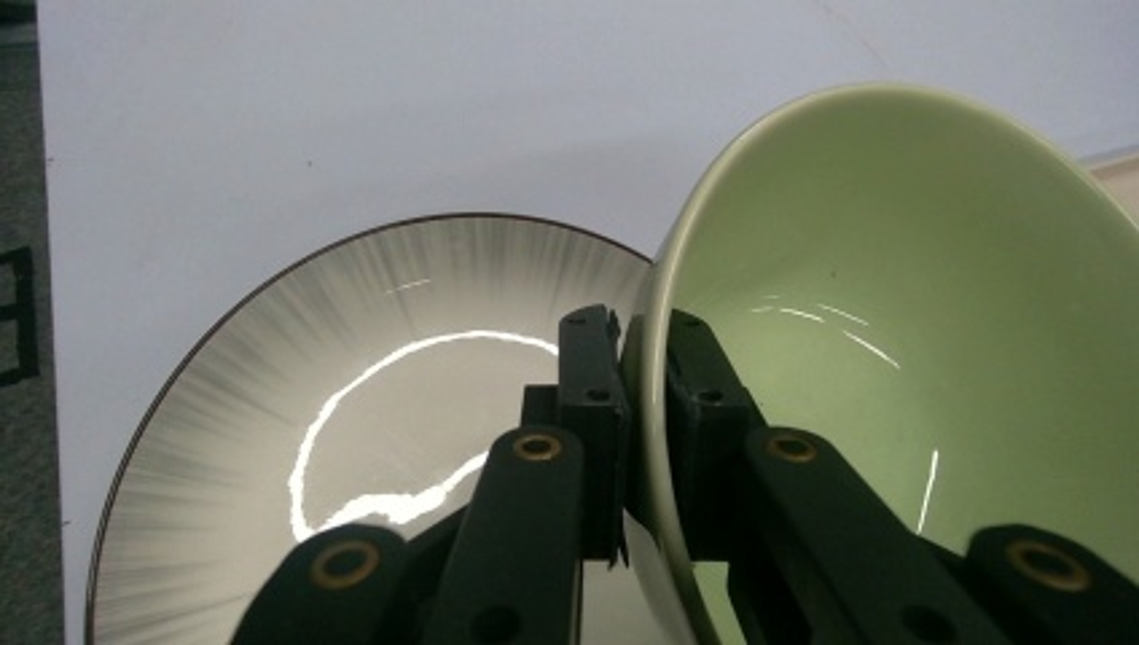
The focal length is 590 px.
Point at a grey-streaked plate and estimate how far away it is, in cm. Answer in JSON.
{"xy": [337, 401], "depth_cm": 17.6}
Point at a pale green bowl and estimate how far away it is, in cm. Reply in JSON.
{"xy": [898, 253], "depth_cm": 12.3}
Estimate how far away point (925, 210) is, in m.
0.111
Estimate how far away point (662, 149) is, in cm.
24.8
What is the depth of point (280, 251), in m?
0.200
